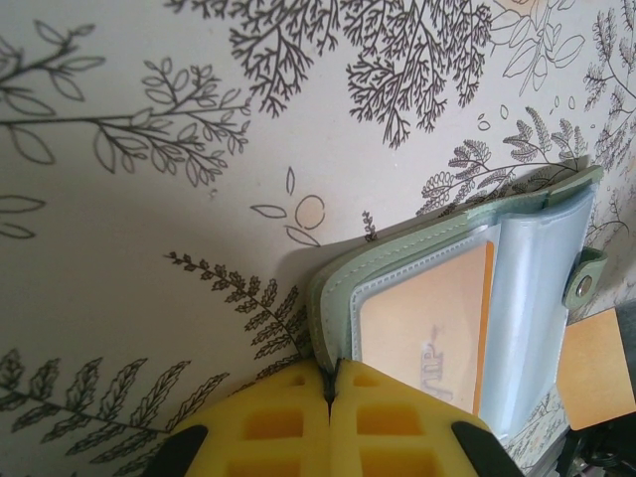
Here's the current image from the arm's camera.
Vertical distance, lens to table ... 59 mm.
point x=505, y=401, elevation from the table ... 15 mm.
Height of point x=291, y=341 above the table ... 0 mm.
